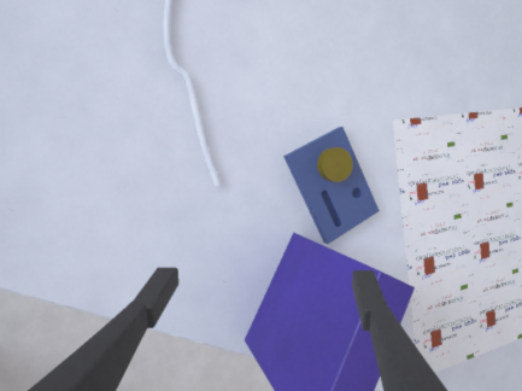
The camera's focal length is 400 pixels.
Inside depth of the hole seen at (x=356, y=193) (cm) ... 0.7
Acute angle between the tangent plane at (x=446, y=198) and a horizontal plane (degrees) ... 0
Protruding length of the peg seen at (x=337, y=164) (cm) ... 1.1
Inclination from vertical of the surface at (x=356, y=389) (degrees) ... 90
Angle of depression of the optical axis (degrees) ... 73
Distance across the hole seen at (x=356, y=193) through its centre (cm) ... 1.1
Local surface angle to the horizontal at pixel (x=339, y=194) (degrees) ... 0
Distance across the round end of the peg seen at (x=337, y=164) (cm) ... 3.4
